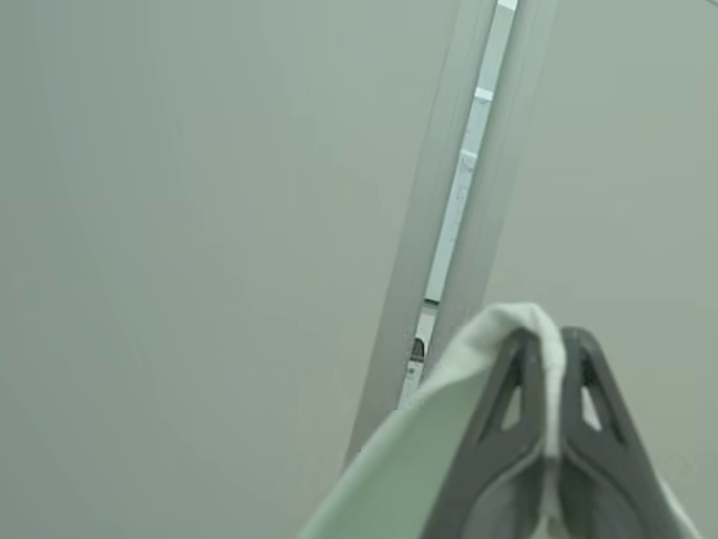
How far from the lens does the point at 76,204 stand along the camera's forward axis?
0.530 metres

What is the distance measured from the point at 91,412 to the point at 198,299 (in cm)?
11.5

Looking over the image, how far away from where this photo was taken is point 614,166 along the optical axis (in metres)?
0.566

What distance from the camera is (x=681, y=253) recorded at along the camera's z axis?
0.572 meters

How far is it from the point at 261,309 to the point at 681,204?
39.5cm

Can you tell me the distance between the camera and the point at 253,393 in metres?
0.544

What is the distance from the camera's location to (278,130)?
54.1 cm

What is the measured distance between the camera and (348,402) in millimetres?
549

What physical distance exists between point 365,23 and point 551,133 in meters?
0.181

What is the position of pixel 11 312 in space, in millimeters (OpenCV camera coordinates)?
(-245, 32, 530)

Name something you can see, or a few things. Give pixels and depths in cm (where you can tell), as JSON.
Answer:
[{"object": "metal rail", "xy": [478, 126], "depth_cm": 55.4}, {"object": "garment", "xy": [478, 370]}]

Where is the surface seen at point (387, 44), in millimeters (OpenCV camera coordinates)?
(25, -185, 547)

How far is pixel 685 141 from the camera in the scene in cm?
57.1

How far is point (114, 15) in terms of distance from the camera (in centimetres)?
52.8

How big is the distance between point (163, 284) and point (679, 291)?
17.82 inches
